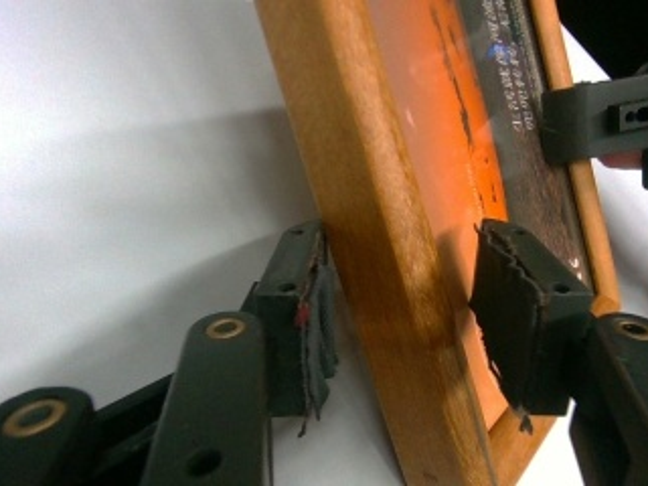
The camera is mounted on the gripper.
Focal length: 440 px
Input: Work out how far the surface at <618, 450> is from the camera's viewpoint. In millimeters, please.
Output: 59 mm
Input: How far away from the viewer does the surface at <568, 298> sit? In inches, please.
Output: 2.7 in
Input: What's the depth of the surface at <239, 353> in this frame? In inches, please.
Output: 2.6 in
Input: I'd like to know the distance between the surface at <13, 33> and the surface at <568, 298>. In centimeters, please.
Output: 15.5 cm
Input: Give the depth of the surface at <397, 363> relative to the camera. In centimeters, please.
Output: 9.0 cm
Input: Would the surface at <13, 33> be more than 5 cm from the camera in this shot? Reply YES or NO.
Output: YES
